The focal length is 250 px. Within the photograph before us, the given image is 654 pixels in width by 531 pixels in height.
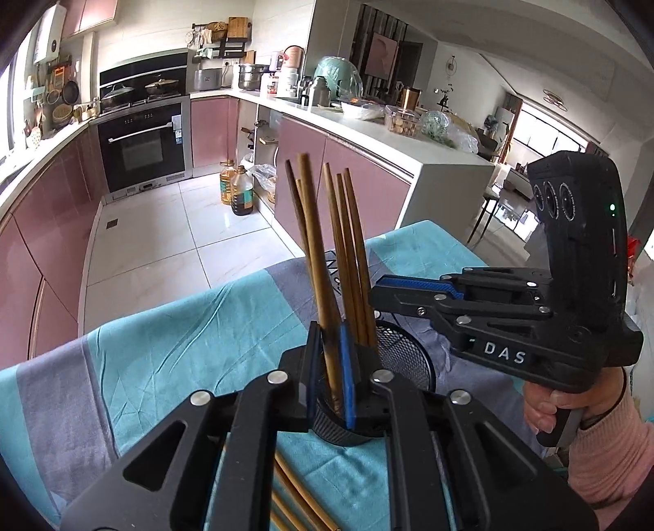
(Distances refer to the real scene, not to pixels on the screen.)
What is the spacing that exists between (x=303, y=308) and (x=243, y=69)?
1.95 meters

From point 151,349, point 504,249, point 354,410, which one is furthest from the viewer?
point 504,249

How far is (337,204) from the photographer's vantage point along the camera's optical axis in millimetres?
156

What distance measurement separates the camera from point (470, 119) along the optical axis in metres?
4.11

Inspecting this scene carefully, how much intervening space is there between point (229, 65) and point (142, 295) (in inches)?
87.80

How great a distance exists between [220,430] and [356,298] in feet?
0.39

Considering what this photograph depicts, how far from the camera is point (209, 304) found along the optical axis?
10.25 inches

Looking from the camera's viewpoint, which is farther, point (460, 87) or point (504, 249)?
point (460, 87)

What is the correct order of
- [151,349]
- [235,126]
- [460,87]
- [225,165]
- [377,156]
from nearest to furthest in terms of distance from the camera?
[151,349]
[377,156]
[225,165]
[235,126]
[460,87]

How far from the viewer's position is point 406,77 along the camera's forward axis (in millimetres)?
3005

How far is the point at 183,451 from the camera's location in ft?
0.14

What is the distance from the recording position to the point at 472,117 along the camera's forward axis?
13.467 feet

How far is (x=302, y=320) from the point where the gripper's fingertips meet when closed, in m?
0.15

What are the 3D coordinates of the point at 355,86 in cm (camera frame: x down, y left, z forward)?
(-109.5, -16.3, 126.4)

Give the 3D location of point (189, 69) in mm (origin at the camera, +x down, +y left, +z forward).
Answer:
(-1778, 1277, 1503)

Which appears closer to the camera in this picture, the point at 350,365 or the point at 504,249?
the point at 350,365

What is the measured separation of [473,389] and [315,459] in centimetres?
19.6

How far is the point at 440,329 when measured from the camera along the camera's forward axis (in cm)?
11.8

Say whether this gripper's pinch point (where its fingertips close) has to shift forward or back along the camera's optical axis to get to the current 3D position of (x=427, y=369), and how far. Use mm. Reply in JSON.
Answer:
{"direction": "forward", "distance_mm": 30}

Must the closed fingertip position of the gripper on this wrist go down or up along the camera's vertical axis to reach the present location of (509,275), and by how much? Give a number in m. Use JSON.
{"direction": "up", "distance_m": 0.027}

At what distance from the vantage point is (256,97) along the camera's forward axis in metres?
1.18

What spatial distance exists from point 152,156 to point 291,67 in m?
1.32

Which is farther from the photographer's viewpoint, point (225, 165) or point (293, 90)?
point (225, 165)

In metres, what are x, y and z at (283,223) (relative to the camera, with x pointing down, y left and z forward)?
(-0.231, 0.261, 1.393)

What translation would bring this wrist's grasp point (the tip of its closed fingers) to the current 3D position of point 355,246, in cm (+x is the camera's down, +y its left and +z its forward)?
(-4.7, -1.7, 3.4)

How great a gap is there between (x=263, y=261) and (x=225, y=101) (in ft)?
4.73

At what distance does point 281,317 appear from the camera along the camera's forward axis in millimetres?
275
